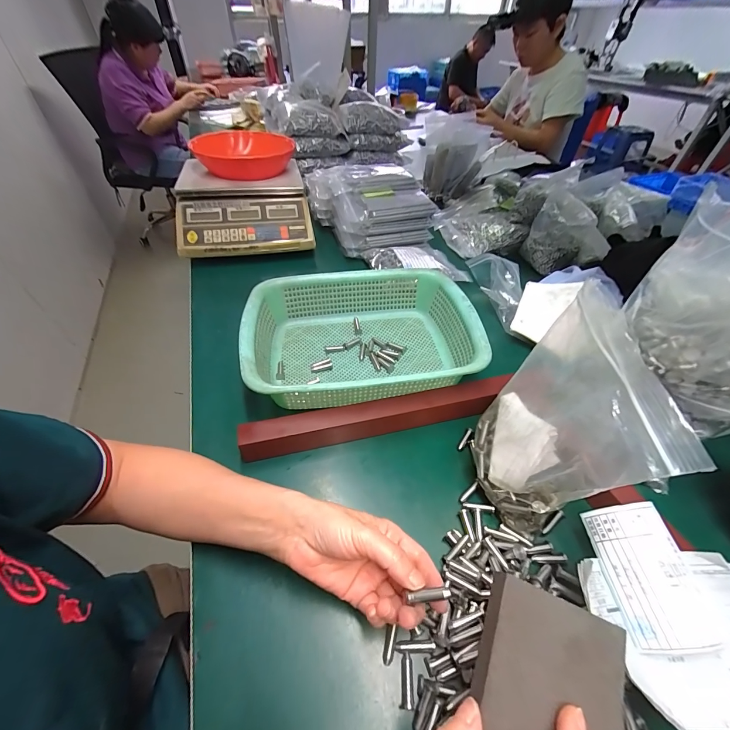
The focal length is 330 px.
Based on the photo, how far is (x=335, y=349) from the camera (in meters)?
0.49

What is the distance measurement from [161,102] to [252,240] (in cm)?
144.9

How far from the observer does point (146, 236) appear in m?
2.02

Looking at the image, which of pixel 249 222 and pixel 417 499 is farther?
pixel 249 222

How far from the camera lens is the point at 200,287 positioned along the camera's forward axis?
2.095ft

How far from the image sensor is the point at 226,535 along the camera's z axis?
27.4 centimetres

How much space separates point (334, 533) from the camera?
0.24 meters

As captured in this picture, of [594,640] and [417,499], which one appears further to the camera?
[417,499]

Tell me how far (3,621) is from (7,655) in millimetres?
15

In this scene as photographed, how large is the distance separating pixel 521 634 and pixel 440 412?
23.0 centimetres

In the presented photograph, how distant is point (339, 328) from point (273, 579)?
1.122 feet

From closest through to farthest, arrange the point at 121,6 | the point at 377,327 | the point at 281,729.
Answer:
the point at 281,729 → the point at 377,327 → the point at 121,6

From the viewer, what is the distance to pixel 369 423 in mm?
371

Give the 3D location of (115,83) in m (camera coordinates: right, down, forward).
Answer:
(-0.999, -1.128, 1.309)

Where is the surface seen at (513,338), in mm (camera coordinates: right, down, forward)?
(246, -44, 542)

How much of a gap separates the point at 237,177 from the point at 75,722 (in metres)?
0.76

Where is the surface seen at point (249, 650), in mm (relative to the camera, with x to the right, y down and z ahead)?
(-89, 220, 252)

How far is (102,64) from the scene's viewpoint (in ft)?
4.15

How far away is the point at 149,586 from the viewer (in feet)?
1.33

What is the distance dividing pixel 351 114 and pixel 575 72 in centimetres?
80.3

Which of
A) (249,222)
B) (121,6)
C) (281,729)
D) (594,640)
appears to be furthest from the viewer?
(121,6)

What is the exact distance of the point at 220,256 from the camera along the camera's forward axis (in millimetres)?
625
